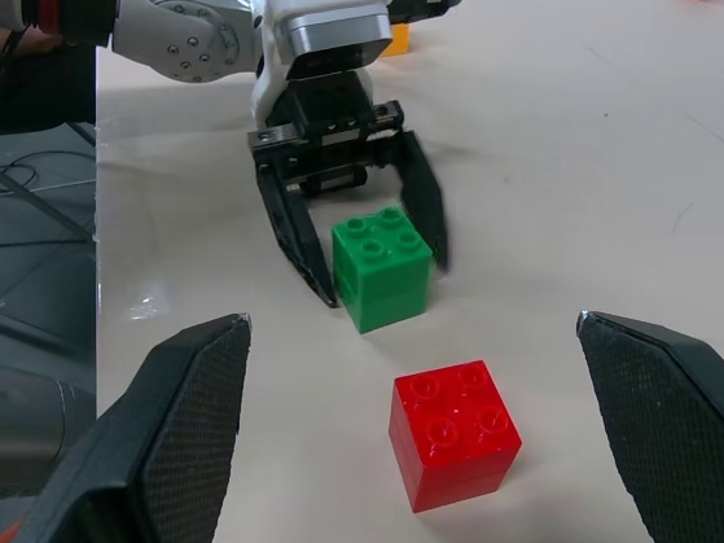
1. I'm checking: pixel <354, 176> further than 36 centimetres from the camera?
no
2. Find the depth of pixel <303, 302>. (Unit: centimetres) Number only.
22.2
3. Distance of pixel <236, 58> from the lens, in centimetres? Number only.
27.3
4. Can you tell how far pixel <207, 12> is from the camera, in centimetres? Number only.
25.3
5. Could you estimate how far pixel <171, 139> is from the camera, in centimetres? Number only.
31.0
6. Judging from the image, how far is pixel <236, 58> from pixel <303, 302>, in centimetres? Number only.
14.3
